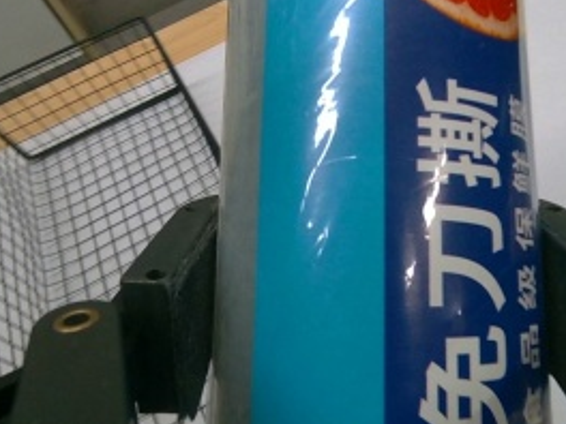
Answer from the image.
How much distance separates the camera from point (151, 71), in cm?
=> Looks like 46.6 centimeters.
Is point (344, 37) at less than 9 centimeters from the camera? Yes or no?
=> Yes.
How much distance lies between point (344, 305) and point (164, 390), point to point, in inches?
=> My estimate is 1.4 inches.
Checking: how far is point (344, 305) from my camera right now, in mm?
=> Roughly 60 millimeters from the viewpoint.
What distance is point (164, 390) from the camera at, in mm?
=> 75 millimeters or so.
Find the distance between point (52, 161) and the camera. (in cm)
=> I'd estimate 41.3 centimeters.
